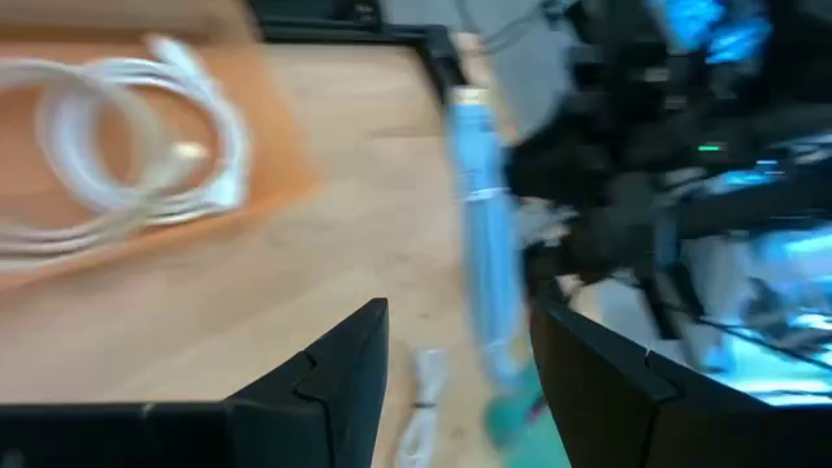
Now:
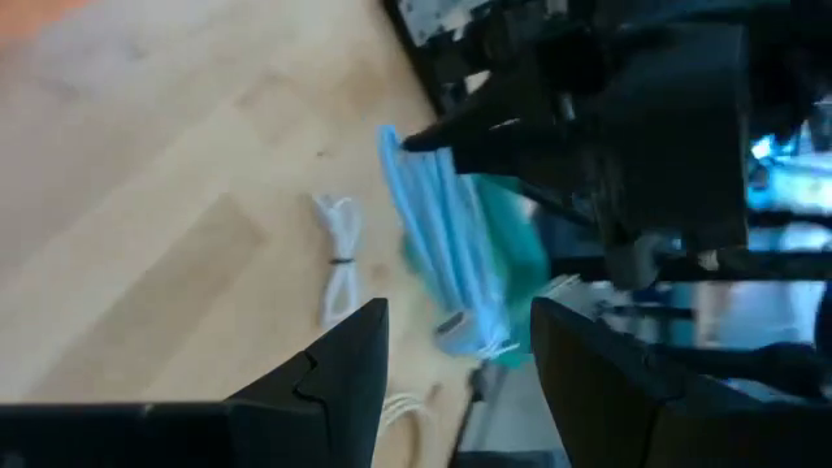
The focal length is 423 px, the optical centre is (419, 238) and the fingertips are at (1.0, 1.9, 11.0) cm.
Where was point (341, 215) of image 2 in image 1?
[429, 363]
